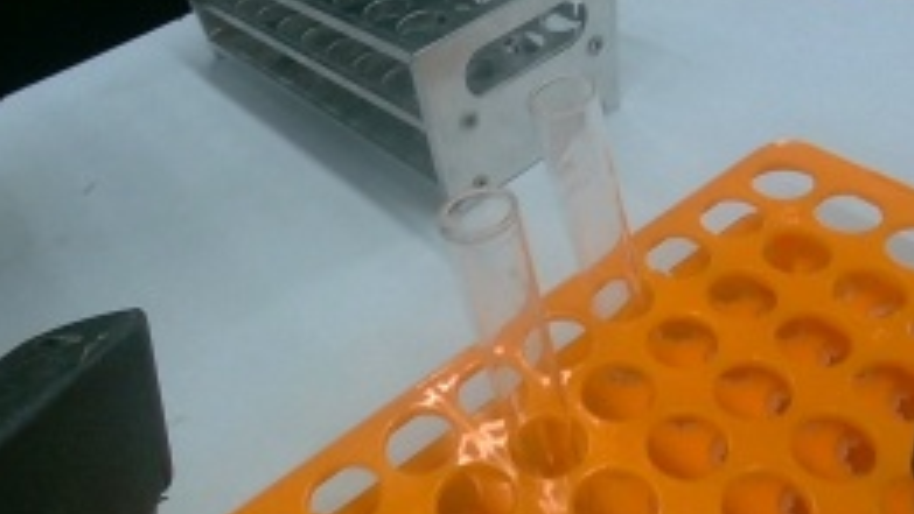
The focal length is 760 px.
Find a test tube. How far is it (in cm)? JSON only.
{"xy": [478, 215], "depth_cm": 13.5}
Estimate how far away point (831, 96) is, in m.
0.332
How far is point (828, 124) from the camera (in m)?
0.319
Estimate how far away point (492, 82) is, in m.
0.300
